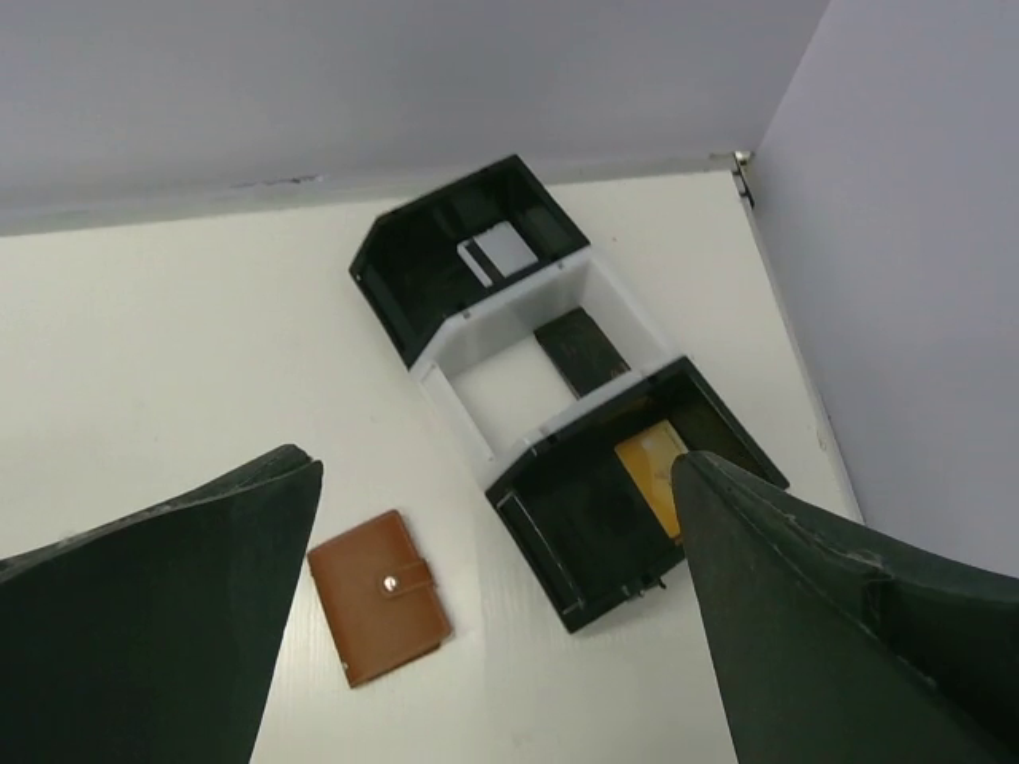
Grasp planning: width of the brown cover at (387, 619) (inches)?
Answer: Roughly 3.2 in.
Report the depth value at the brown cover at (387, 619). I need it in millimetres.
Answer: Roughly 454 mm.
